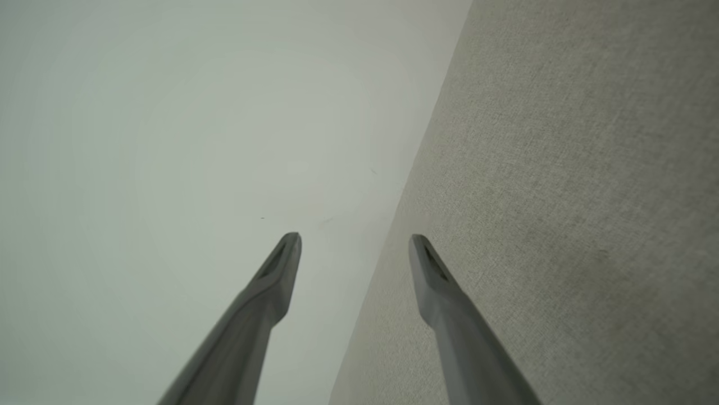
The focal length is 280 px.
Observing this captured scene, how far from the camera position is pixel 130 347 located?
2.949 feet

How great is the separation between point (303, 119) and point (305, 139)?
0.044 meters

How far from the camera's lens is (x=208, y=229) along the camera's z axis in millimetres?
713

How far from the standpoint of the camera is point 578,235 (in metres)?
0.134

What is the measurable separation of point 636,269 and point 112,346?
50.16 inches

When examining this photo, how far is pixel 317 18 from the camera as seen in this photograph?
514mm

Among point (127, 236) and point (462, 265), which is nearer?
point (462, 265)

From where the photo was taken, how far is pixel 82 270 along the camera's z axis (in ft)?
2.443

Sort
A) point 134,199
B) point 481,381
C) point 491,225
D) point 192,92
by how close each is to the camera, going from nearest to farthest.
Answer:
point 481,381, point 491,225, point 192,92, point 134,199

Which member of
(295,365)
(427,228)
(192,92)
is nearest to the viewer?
(427,228)

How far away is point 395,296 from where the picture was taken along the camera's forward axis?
1.097 feet

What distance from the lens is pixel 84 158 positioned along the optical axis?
0.604 metres

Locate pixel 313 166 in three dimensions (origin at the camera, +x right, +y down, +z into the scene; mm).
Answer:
(-107, -137, 653)

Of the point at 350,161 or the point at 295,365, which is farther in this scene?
the point at 295,365

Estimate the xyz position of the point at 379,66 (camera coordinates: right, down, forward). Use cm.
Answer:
(4.3, -32.6, 56.2)

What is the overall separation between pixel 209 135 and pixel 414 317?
584 mm

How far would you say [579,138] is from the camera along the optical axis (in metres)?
0.142

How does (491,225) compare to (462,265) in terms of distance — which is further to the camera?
(462,265)

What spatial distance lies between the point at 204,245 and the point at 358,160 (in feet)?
1.556

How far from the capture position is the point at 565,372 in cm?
12.8

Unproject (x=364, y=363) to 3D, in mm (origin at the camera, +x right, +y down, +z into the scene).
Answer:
(9, 201, 396)

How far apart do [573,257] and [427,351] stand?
14.9 centimetres

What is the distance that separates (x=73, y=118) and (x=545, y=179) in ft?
2.804
